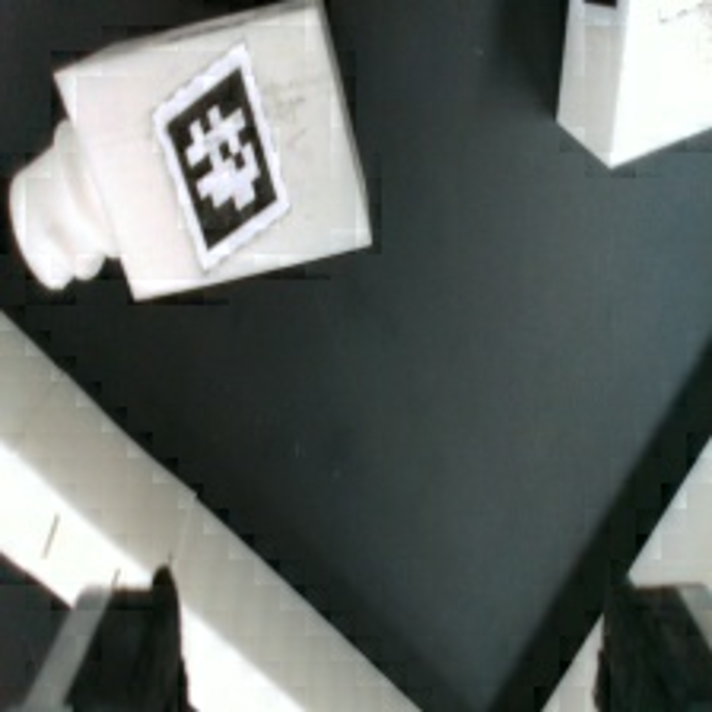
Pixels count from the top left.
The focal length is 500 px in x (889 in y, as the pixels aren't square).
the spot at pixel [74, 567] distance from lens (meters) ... 0.155
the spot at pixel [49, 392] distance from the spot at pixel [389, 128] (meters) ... 0.121
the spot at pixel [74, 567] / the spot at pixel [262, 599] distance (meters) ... 0.061
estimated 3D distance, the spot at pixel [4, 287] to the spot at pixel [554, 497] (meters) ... 0.198
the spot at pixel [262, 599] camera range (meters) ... 0.185
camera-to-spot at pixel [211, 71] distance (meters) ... 0.117
